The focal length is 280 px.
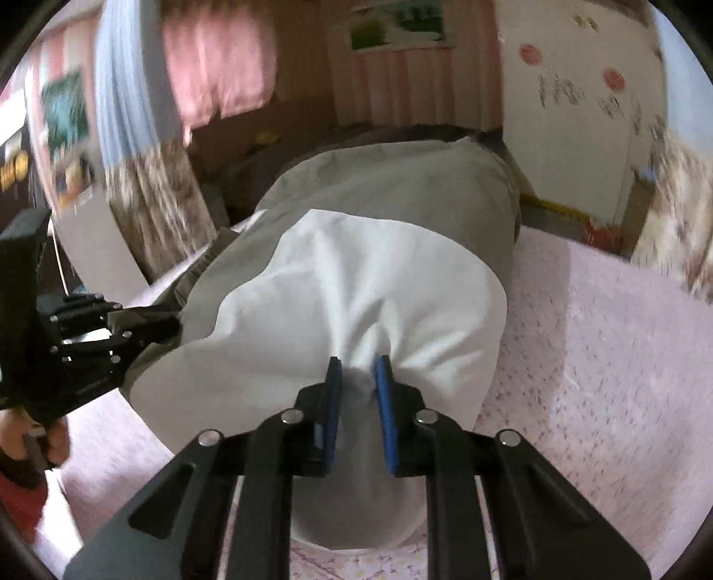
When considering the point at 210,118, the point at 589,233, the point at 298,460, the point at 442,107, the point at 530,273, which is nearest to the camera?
the point at 298,460

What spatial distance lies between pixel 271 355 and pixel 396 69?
3386 mm

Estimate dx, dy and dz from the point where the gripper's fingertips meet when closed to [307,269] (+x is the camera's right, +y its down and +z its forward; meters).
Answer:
(-0.033, -0.052, 0.042)

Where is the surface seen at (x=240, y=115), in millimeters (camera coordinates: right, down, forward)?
(-1133, -1718, 2075)

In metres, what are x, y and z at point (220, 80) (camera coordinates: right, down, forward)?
(-1.281, -1.981, 1.735)

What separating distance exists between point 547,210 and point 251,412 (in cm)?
265.0

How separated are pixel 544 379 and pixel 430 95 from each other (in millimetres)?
3194

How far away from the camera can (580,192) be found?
5.415 ft

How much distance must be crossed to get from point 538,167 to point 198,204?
249.3 centimetres

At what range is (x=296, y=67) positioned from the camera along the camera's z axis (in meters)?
2.347

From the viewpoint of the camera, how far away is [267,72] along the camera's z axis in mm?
2084

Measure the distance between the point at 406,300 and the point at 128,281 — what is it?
5.039 feet

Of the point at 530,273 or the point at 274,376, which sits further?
the point at 530,273

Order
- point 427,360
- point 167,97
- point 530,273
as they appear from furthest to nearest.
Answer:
point 167,97 → point 530,273 → point 427,360

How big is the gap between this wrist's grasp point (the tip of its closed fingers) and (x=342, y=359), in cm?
1.0

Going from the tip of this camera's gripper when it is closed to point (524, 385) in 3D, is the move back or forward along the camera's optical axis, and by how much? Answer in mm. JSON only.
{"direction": "forward", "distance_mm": 37}

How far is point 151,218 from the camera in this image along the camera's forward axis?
1.103 meters

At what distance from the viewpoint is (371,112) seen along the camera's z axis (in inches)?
111.75

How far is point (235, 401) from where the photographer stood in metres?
0.117

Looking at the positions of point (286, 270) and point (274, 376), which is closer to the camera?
point (274, 376)

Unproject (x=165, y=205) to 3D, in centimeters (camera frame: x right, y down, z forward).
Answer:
(-93.9, -43.0, 104.6)

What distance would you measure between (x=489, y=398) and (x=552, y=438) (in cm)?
5.8

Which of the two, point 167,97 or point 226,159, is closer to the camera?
point 167,97

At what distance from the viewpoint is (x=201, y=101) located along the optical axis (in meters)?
1.707

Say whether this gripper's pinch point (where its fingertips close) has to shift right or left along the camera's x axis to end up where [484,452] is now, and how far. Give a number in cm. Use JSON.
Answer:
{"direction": "right", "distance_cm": 3.8}

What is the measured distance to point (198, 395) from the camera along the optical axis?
117 mm

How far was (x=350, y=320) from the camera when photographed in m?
0.143
